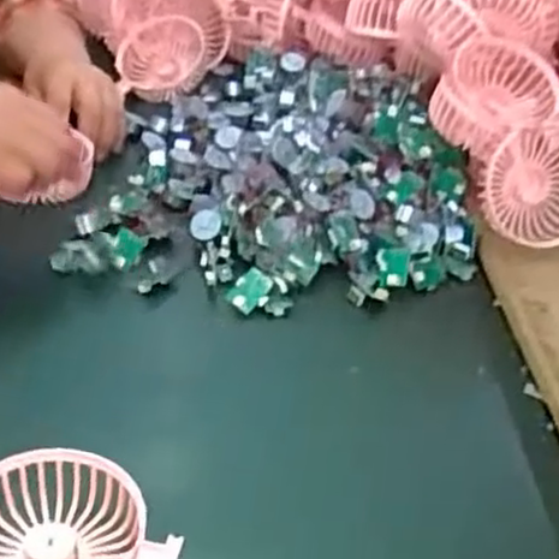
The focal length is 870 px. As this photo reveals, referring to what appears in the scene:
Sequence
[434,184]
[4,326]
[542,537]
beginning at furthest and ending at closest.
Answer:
[434,184]
[4,326]
[542,537]

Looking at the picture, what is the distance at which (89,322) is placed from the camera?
586mm

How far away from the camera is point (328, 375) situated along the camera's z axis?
1.852 feet

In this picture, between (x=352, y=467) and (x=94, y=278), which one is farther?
(x=94, y=278)

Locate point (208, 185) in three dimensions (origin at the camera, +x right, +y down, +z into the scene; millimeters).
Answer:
(-56, -73, 691)

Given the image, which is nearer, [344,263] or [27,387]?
[27,387]

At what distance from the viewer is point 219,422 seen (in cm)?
54.3

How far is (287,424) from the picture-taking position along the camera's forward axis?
541mm

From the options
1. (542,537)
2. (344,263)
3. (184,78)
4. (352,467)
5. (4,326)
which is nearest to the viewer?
(542,537)

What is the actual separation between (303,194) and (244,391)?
7.03 inches

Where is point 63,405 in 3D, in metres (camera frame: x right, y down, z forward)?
(-0.133, 0.078, 0.531)

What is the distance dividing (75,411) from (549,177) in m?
0.382

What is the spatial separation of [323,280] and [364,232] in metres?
0.052

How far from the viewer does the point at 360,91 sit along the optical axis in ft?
2.480

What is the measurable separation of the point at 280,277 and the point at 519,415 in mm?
182

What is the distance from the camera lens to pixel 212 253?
0.633 m

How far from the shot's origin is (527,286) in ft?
2.019

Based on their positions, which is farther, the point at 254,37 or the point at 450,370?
the point at 254,37

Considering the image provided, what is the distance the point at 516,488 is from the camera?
1.617 ft

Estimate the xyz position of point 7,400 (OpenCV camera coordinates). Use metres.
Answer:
(-0.165, 0.073, 0.521)

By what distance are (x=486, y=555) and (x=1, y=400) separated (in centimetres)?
29.5

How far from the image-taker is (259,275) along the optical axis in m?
0.605

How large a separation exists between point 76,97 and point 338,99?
21.9 centimetres
